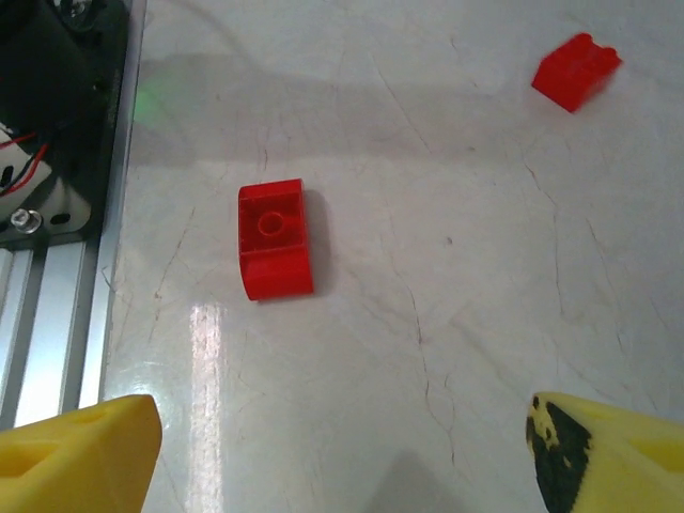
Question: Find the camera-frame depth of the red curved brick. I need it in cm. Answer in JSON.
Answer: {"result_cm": 20.0}

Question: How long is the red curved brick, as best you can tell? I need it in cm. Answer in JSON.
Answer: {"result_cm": 6.0}

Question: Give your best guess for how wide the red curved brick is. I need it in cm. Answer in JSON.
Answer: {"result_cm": 3.3}

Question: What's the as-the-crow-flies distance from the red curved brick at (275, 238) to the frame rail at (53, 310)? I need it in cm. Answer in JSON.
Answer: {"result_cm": 12.1}

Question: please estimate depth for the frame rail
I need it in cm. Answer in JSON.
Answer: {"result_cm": 21.2}

